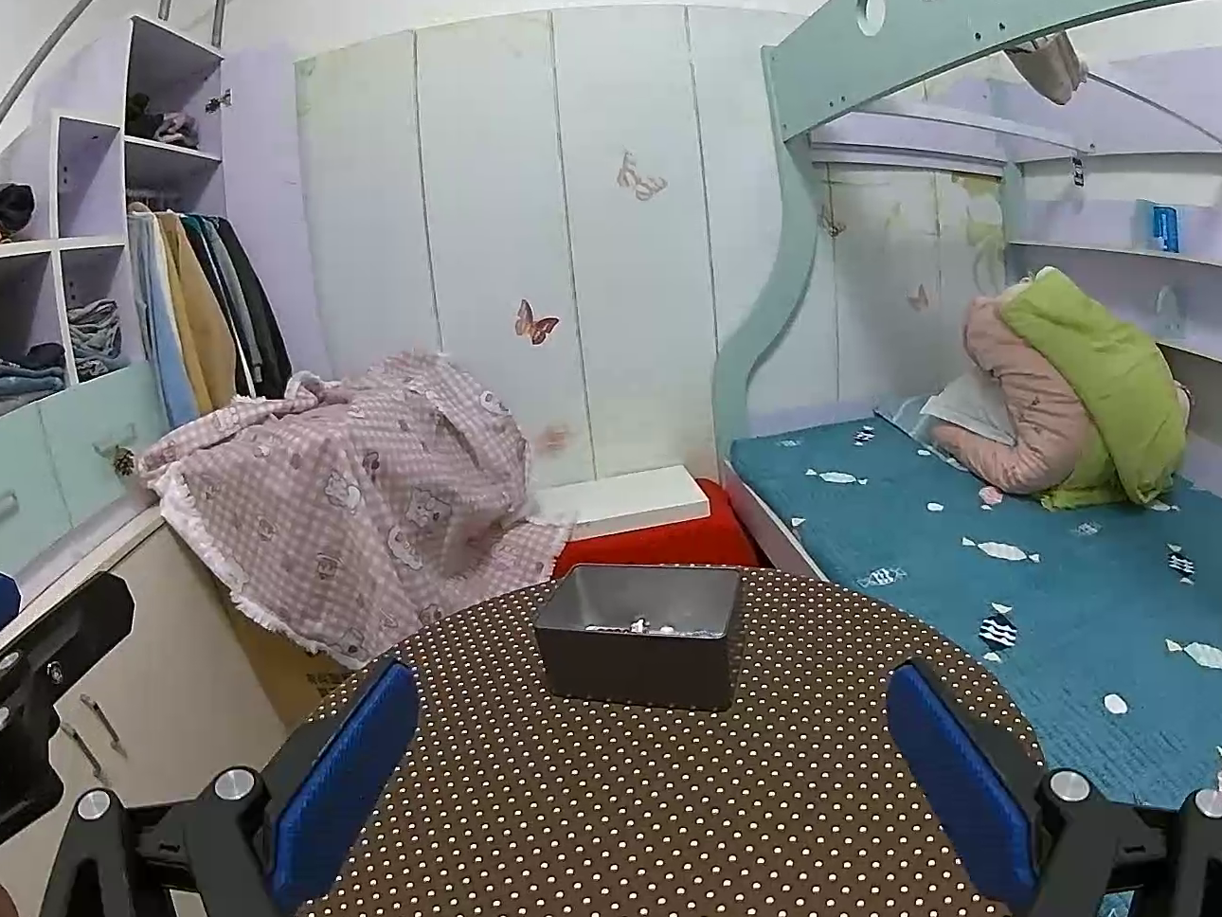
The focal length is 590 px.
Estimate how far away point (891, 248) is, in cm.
161.5
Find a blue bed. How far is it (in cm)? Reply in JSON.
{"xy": [1124, 603], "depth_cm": 78.0}
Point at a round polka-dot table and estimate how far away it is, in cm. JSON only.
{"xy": [651, 876], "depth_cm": 27.7}
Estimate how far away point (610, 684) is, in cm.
41.1
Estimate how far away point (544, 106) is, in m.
1.333
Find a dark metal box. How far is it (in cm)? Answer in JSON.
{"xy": [638, 649], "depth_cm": 39.0}
